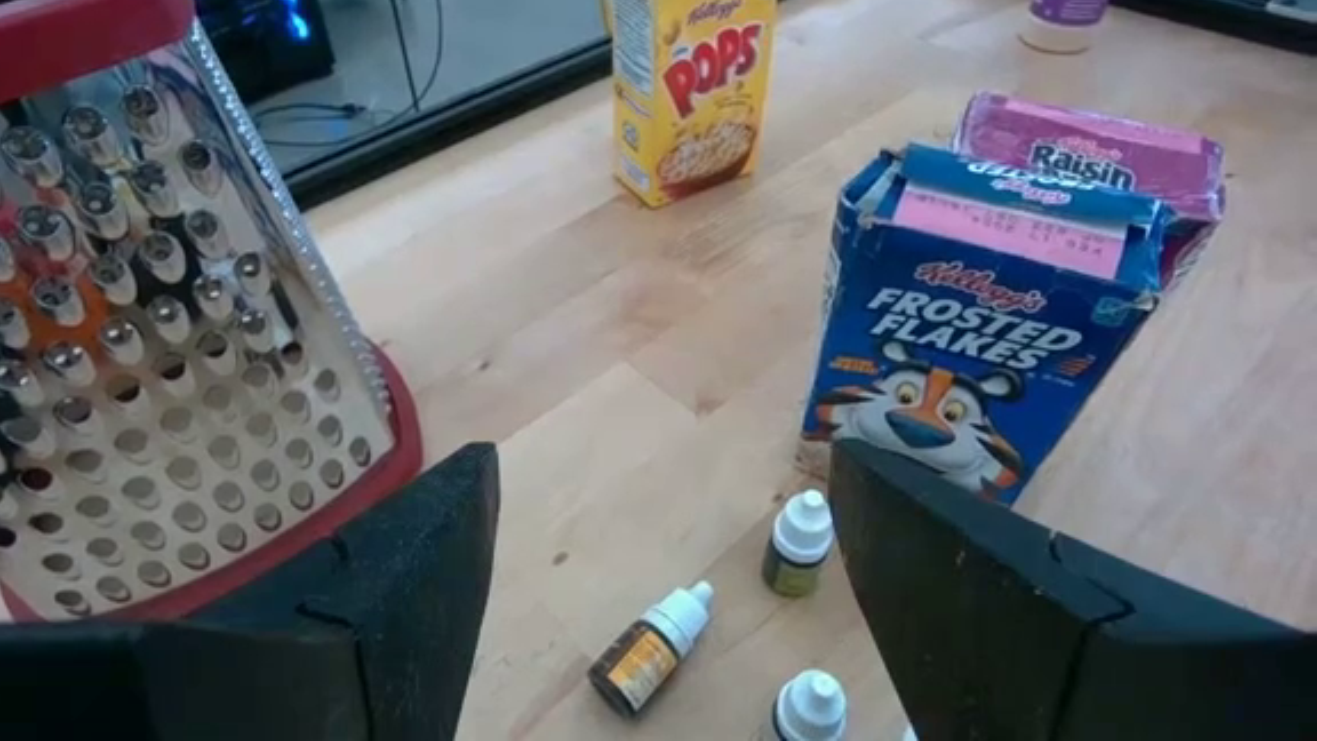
(1) Please tell me how long the small bottle located at <648, 650> is.
[A] 4.8 centimeters
[B] 10.3 centimeters
[C] 47.0 centimeters
[D] 22.0 centimeters
Solution: [A]
(2) Hey, how wide's the small bottle located at <648, 650> in cm?
Solution: 1.7 centimeters
